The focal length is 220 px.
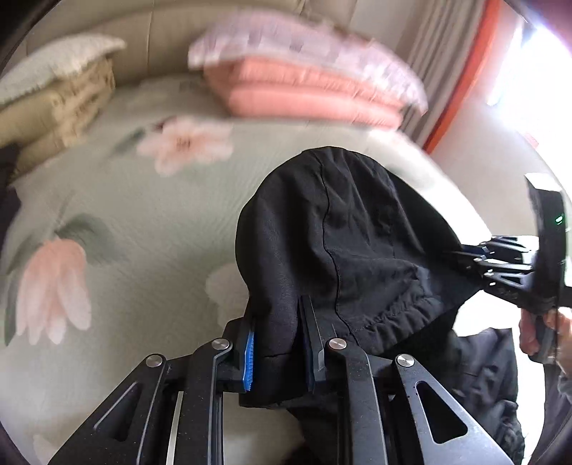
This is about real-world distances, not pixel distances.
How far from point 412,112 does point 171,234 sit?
1330mm

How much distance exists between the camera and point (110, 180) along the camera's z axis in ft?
0.915

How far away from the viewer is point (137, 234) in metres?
0.234

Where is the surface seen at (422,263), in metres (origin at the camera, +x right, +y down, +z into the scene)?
(0.143, 0.021, 0.192)

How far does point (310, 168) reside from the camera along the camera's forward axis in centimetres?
14.8

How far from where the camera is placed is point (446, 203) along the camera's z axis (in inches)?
17.41

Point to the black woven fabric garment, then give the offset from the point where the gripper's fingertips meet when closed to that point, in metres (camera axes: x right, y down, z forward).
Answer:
(343, 228), offset (0.043, -0.045, 0.021)

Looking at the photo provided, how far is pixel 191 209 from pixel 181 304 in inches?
5.18

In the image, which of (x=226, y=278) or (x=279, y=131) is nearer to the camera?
(x=226, y=278)

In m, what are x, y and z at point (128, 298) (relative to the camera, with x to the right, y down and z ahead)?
(-0.162, 0.058, 0.187)

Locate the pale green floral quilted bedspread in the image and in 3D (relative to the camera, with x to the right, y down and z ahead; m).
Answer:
(142,201), at (-0.201, -0.060, 0.267)

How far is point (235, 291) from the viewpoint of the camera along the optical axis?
0.725 feet

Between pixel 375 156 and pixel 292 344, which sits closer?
pixel 292 344

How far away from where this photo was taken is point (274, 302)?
99 mm

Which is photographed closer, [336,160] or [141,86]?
[336,160]

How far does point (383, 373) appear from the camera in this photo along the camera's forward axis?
61 millimetres

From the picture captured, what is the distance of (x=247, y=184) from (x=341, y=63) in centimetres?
45.5

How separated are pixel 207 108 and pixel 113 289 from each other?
1.686 feet

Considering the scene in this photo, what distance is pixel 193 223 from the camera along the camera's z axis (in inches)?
10.32
